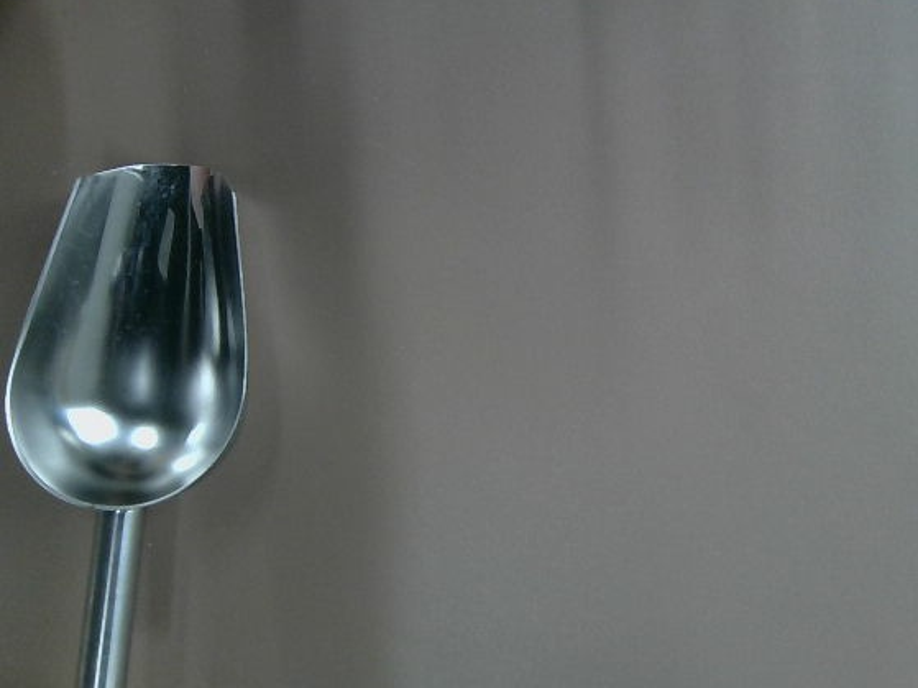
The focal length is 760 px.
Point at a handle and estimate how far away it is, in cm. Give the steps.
Position in the image: (119, 527)
Opposite edges: (89, 595), (133, 600)
Apparent size = sqrt((133 - 89)^2 + (600 - 595)^2) = 44 px
Actual size ≈ 1.7 cm
Depth = focal length * actual size / apparent size = 760 * 1.7 / 44 = 29.4 cm
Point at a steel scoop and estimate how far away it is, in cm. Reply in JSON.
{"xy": [125, 383], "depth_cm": 30.6}
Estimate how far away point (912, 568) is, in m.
0.352
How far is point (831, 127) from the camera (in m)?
0.345
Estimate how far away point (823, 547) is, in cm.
35.2
